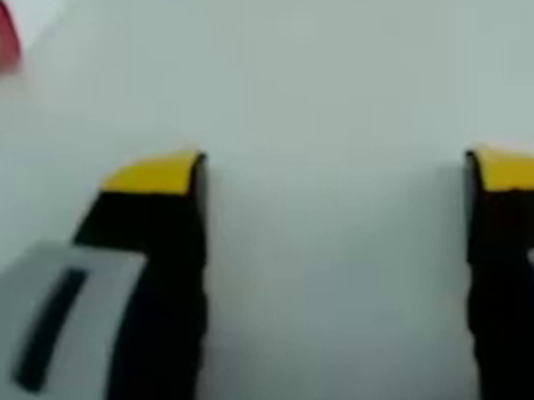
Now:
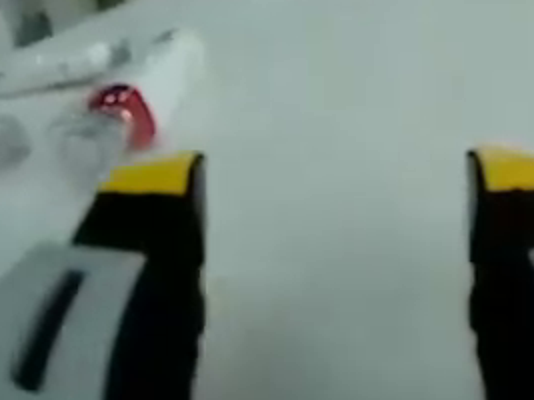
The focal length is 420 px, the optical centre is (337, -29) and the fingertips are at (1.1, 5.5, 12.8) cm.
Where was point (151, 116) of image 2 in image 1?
[16, 33]
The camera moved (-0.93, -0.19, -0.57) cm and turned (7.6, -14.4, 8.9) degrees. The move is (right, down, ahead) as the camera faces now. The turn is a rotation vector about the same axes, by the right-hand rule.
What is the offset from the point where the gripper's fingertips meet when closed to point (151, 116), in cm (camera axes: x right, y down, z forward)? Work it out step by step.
In image 1: (16, 33)
Lens distortion: too large to triangulate
Estimated depth ≈ 20.7 cm
Right of the camera ≈ -10.3 cm
Down from the camera ≈ 8.0 cm
Offset = (right, down, depth) - fingertips = (-10.3, 8.0, 20.7) - (1.1, 5.5, 12.8) = (-11.4, 2.5, 7.9) cm
Would closing now pinch that exact spot? no
